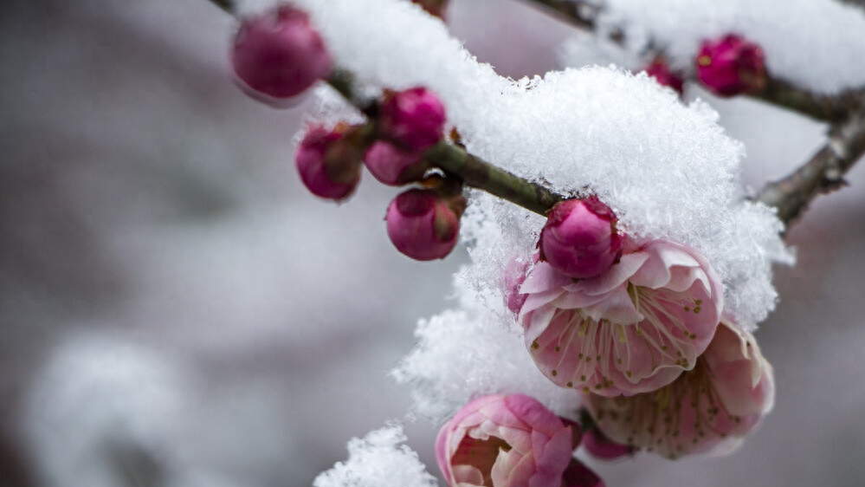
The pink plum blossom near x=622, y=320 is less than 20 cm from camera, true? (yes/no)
yes
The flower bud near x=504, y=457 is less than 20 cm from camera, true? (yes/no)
yes
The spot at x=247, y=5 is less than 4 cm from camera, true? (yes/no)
no
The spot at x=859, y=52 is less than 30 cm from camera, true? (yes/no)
yes
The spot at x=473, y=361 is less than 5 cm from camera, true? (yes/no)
no
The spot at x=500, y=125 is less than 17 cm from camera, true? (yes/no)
yes
